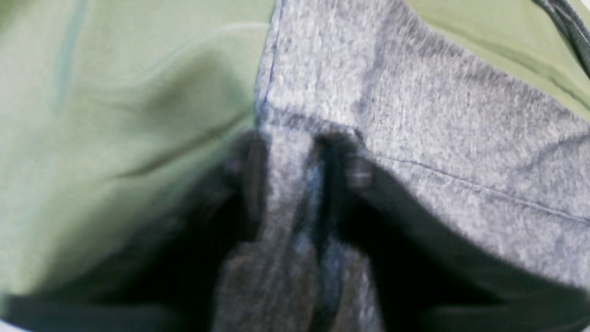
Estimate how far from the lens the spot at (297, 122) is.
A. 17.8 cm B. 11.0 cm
B
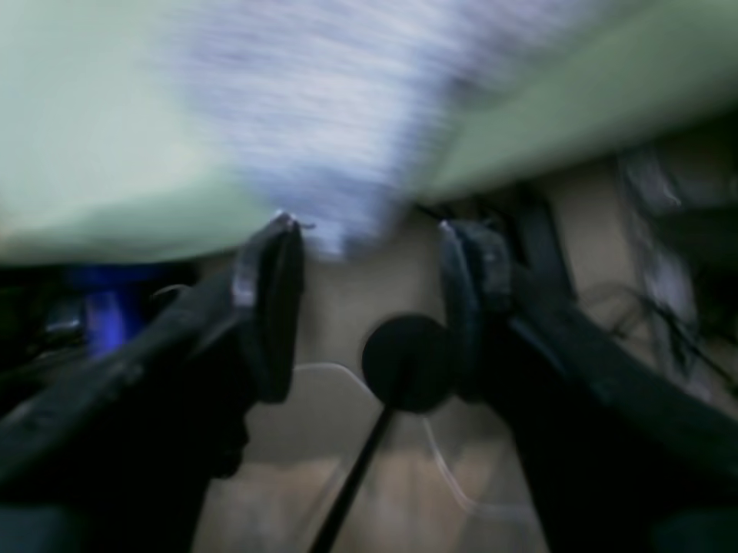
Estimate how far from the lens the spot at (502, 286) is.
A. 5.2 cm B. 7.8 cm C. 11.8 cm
B
